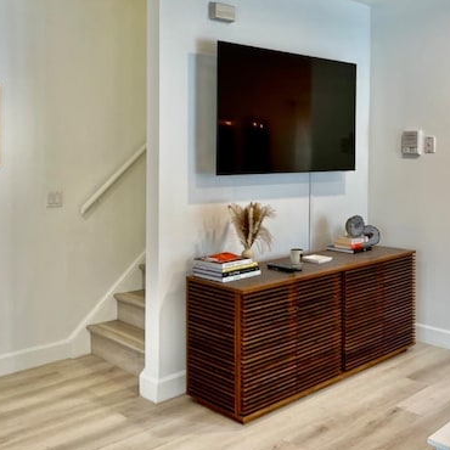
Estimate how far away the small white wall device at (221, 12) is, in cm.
345.9
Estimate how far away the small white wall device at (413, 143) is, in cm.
428.9
